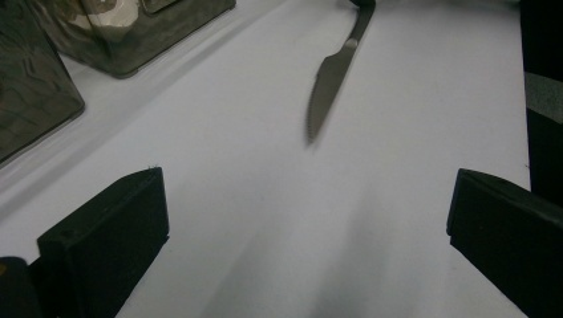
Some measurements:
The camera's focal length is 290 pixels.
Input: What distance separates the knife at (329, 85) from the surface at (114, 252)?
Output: 188 mm
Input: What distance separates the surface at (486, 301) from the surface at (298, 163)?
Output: 112 mm
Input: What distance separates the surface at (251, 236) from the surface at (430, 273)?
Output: 87 mm
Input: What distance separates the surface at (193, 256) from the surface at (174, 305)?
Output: 21 mm
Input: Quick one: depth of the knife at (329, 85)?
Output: 220 mm
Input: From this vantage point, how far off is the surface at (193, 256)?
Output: 133 mm
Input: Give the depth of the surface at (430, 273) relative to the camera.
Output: 136 mm
